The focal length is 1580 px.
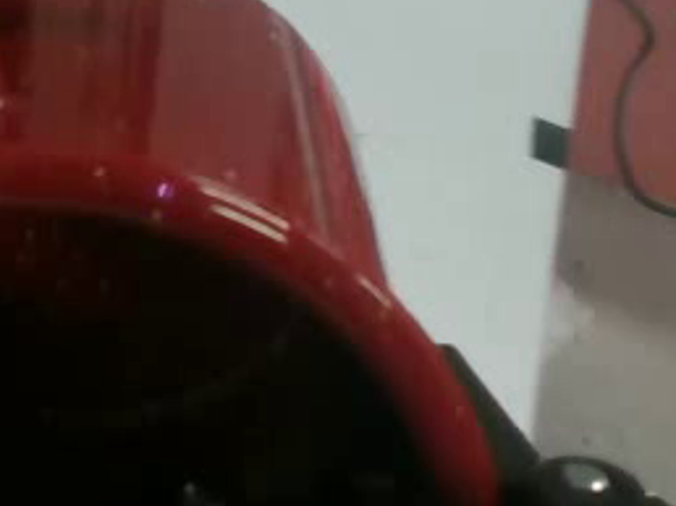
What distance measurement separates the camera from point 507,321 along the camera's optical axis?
513 millimetres

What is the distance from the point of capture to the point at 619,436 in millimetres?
1151

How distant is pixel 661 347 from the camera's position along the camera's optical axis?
1197 mm

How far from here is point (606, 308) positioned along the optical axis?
3.921 feet

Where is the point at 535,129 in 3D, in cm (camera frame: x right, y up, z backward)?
(6.7, 4.2, -55.1)

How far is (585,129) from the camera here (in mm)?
1184

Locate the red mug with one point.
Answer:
(169, 108)

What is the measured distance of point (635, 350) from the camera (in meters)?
1.188

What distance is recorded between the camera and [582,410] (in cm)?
115.3

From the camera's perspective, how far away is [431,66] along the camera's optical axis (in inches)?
21.57

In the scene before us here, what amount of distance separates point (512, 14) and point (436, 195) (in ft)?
0.279

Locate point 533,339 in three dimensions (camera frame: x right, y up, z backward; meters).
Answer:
(0.060, -0.027, -0.513)
